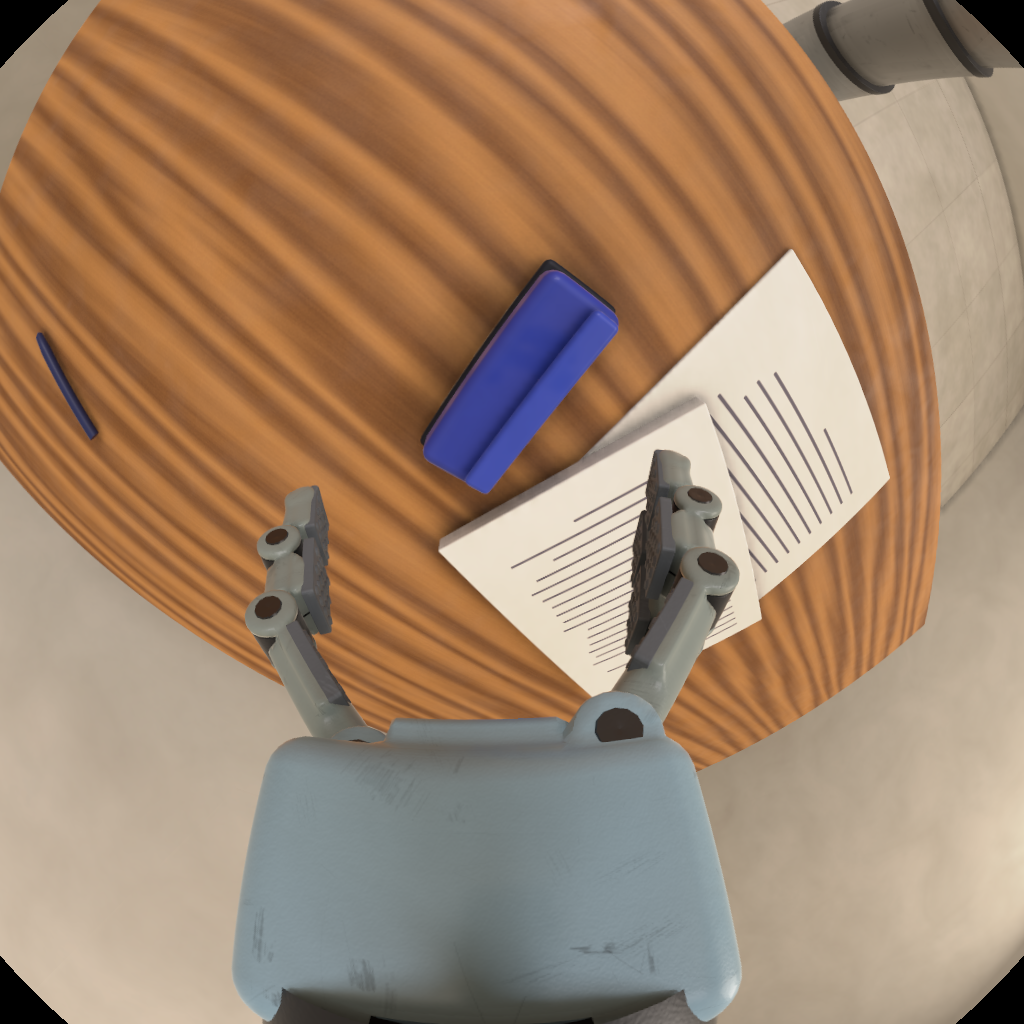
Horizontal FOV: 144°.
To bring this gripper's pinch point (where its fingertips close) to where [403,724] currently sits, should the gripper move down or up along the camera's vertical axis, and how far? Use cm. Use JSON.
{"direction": "down", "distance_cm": 3.7}

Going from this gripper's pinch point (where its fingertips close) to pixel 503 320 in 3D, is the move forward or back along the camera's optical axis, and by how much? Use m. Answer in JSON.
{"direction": "forward", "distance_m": 0.083}

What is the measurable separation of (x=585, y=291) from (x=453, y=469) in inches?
5.20

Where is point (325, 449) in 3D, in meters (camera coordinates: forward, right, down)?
(0.281, -0.139, -0.047)

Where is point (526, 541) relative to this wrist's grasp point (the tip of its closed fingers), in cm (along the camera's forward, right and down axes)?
(17.1, 2.2, 2.6)

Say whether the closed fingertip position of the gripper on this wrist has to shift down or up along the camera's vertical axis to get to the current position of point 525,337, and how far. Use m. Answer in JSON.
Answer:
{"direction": "up", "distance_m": 0.091}

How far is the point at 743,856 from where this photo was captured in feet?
4.071

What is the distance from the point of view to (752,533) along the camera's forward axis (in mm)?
349

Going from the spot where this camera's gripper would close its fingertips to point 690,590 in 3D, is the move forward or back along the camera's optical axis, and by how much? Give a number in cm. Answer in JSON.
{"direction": "back", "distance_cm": 6.5}

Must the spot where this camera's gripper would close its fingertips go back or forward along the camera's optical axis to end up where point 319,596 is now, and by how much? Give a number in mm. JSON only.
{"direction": "back", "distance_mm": 44}

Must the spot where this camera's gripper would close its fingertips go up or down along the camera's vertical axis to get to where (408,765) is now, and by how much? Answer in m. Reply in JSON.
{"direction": "down", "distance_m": 0.038}

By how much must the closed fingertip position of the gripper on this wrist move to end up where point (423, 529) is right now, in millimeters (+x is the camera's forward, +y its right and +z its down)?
(183, -62, 18)

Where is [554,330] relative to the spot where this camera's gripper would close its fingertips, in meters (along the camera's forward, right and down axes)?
(0.060, 0.034, -0.095)

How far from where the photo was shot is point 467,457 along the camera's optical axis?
0.810ft

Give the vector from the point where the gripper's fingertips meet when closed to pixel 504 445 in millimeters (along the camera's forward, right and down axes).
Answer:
(90, 6, -35)

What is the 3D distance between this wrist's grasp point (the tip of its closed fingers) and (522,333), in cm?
11.2

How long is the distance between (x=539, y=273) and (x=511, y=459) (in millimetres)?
114

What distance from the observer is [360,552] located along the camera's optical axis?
33.9cm

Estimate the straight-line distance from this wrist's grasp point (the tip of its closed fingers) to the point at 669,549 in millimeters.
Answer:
73

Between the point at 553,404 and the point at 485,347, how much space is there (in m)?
0.059
